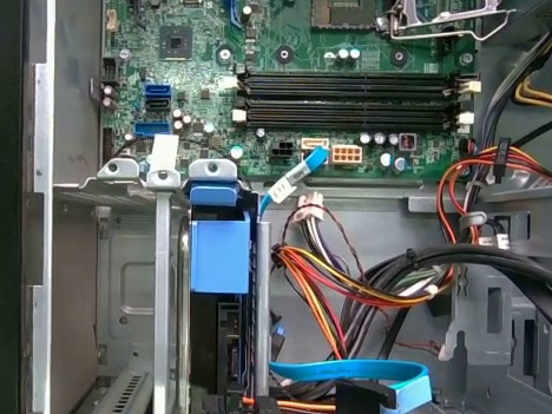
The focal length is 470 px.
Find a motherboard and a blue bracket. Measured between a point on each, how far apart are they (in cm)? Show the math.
Motherboard: at (257, 53), depth ≈ 30.4 cm
Blue bracket: at (412, 386), depth ≈ 13.6 cm
Difference in the image plane ≈ 16.6 cm
Depth difference = 30.4 - 13.6 = 16.8 cm
Distance = sqrt(difference in the image plane^2 + depth difference^2) = sqrt(16.6^2 + 16.8^2) = 23.6 cm
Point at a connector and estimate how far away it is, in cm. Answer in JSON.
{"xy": [343, 153], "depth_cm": 29.5}
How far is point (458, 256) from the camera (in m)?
0.247
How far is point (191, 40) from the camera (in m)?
0.305
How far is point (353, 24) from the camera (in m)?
0.301
